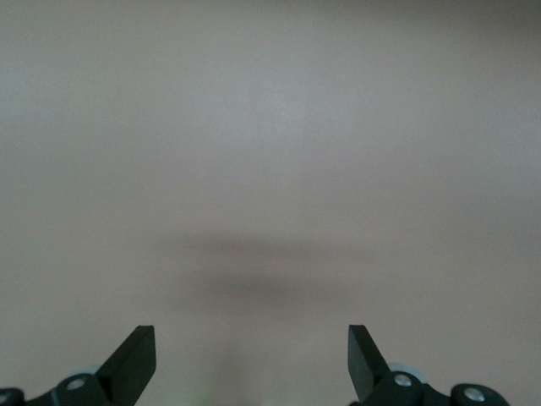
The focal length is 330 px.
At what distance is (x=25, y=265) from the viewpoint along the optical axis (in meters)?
0.644

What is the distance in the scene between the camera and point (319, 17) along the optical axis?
57.4cm

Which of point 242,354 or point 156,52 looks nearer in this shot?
point 156,52

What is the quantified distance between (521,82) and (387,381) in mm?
688

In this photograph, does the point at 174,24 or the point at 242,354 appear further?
the point at 242,354

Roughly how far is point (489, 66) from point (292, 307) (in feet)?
1.879

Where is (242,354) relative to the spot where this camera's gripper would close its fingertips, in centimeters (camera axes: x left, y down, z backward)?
(5.2, 23.8, -49.7)

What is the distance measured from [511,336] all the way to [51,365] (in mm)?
936

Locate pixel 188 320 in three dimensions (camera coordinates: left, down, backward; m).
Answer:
(0.169, 0.229, -0.653)

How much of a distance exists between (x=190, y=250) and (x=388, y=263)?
1.258 ft

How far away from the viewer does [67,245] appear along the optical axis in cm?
63.8

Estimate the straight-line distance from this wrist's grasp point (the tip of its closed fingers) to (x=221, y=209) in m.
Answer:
0.471

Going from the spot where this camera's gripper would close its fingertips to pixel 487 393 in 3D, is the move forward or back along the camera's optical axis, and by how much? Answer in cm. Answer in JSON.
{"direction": "back", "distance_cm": 7.1}

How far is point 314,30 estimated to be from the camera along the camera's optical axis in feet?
1.893

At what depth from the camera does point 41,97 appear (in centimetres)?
60.1

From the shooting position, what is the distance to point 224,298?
2.120ft

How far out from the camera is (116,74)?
0.593 meters

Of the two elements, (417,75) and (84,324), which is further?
(84,324)

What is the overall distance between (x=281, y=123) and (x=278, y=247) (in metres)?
0.232

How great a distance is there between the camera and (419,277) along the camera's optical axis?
2.080 ft

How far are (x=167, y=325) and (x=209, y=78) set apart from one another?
1.590 ft

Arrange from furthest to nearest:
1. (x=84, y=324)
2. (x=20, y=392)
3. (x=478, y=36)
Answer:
(x=84, y=324)
(x=478, y=36)
(x=20, y=392)

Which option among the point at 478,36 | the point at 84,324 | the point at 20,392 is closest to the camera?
the point at 20,392

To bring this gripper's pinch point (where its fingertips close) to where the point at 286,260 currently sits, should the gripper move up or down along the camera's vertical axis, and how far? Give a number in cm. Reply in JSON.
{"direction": "down", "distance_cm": 4.1}

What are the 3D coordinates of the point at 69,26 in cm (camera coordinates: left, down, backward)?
(36.5, -32.3, -58.2)

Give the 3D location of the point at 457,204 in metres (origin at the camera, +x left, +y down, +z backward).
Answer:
(-0.348, -0.005, -0.614)

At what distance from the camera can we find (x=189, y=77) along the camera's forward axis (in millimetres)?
592
